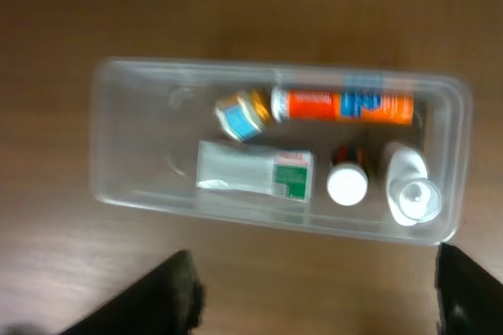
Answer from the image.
Compared with the spot now at the image centre, does the white cap at column 348, row 179 slip out of the picture later or earlier when the camera turns right?
=> later
Would the test x < width / 2 evaluate to true for the white cap at column 348, row 179?
=> no
Would the NumPy slice img[:, :img.shape[1] // 2] include the part of the container at column 156, row 95?
=> yes
In standard image coordinates, is the x value of the container at column 156, row 95 greater than half the image width?
=> no
